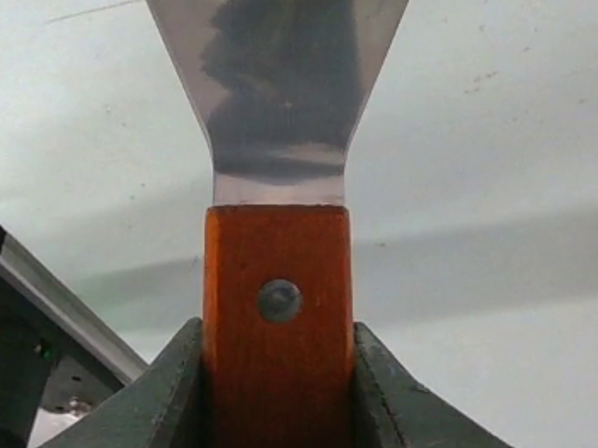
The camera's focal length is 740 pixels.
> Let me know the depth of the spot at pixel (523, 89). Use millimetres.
Looks like 262 mm.
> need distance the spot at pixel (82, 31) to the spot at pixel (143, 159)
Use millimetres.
It comes to 66 mm.
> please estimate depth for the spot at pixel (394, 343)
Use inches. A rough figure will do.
Close to 16 in.
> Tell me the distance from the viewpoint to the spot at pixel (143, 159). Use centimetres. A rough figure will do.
It's about 31 cm away.
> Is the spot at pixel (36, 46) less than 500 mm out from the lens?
yes
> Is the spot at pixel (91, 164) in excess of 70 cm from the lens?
no
